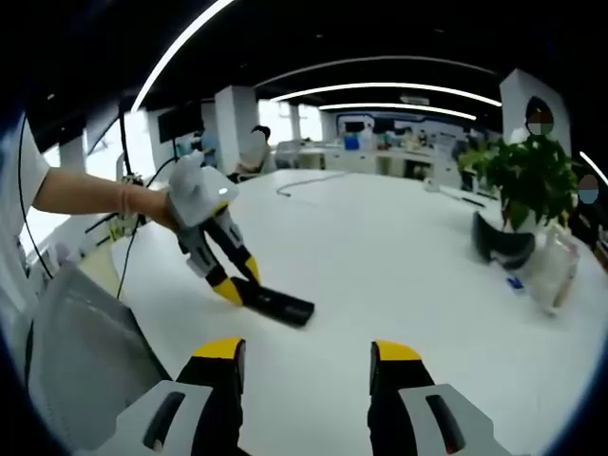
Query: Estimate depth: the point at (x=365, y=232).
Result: Close to 446 millimetres.
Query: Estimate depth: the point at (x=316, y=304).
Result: Close to 272 millimetres.
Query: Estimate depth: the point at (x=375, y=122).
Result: Close to 4556 millimetres.
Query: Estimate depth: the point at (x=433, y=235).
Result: Close to 414 millimetres.
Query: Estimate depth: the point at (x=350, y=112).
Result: Close to 4914 millimetres.
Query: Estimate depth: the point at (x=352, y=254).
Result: Close to 374 millimetres.
